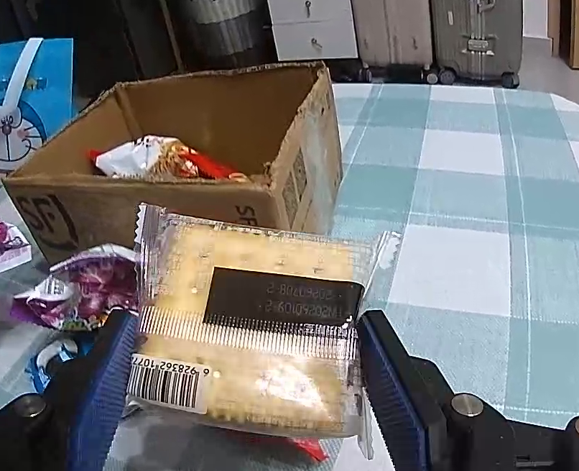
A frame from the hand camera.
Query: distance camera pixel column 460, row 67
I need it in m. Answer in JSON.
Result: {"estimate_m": 1.769}
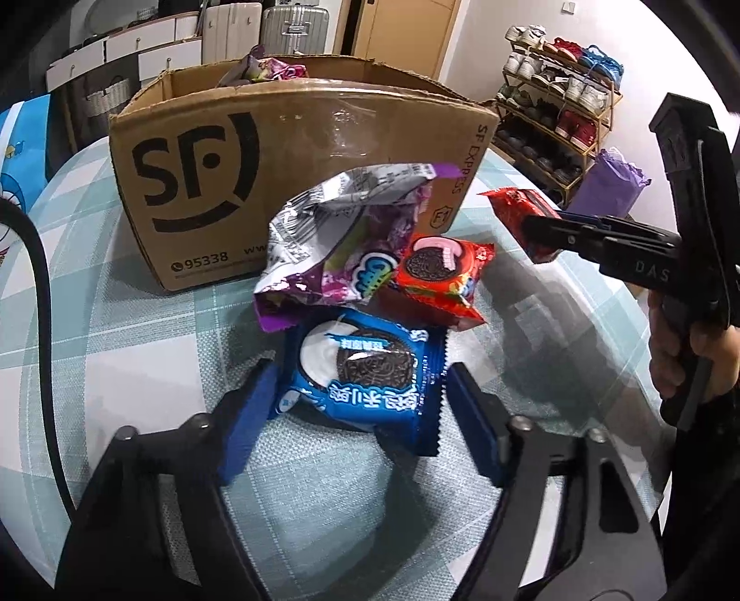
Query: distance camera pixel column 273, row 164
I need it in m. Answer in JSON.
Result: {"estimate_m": 0.134}
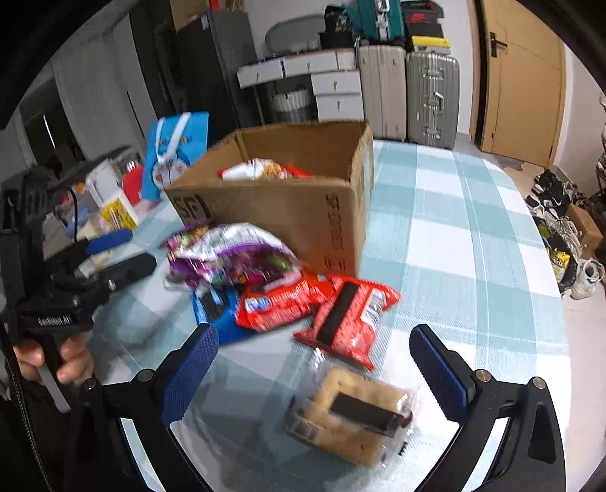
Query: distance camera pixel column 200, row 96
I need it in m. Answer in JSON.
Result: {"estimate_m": 1.955}
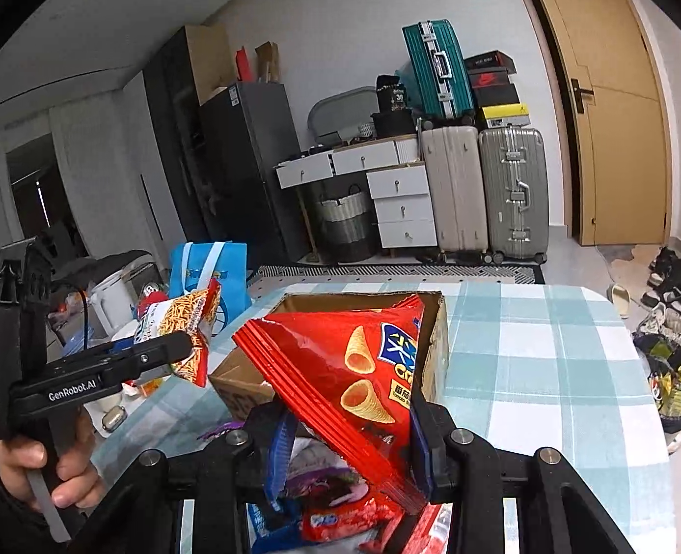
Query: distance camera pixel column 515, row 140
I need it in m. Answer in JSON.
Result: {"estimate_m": 1.398}
